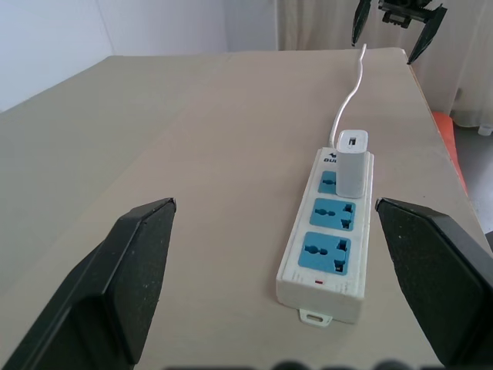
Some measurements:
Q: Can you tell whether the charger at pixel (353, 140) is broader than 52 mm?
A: No
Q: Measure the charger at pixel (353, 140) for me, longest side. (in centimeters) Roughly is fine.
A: Somewhere around 6 cm.
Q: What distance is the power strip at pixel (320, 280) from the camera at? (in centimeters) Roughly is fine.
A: I'd say 20 cm.
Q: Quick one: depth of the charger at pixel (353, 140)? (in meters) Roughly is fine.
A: Roughly 0.25 m from the viewpoint.
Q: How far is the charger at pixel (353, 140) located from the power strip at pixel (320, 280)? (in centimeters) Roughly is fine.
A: Estimated: 12 cm.
